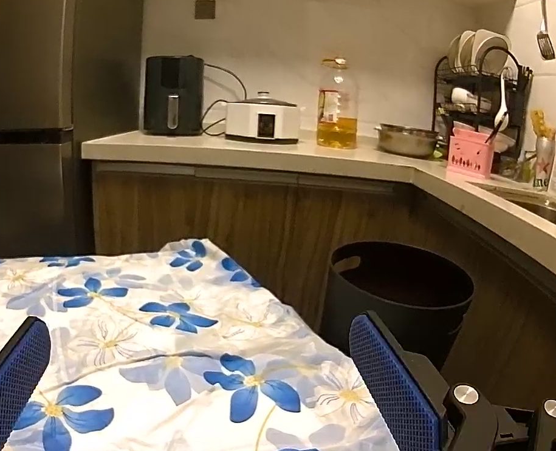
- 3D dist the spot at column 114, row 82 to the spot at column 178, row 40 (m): 0.40
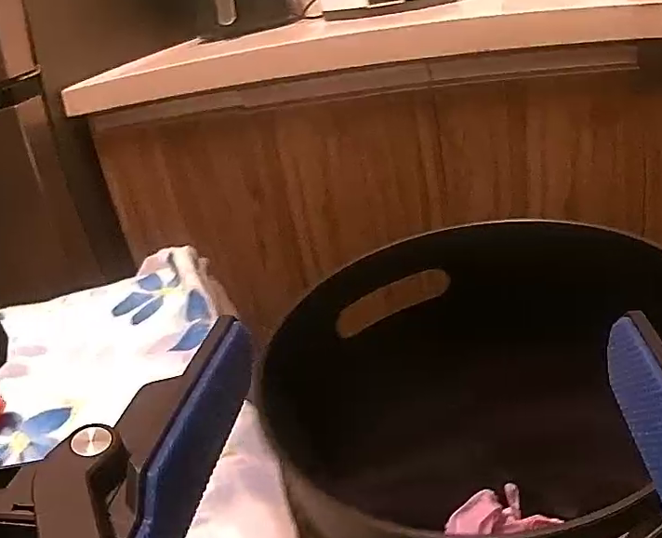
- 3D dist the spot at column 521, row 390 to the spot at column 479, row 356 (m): 0.04
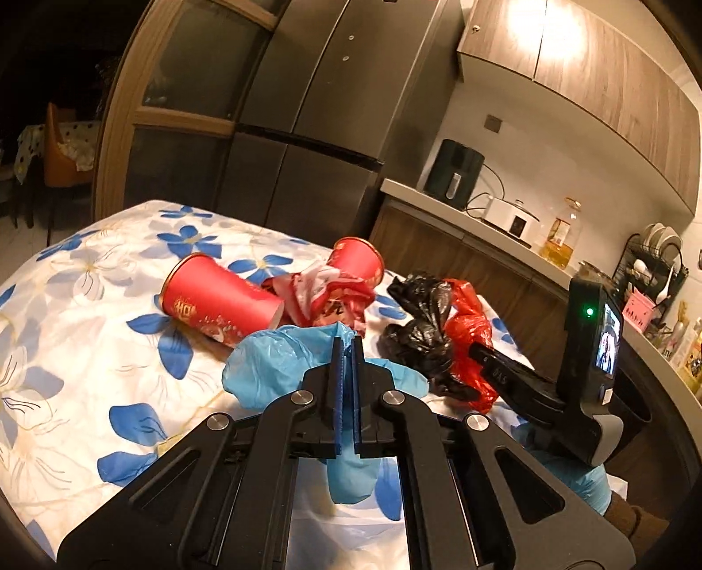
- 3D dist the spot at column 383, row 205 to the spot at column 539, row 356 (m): 0.83
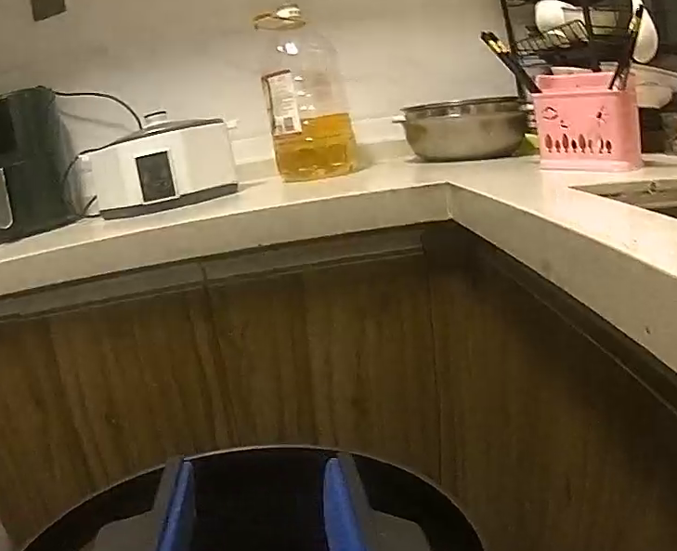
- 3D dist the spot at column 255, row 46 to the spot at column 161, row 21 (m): 0.22
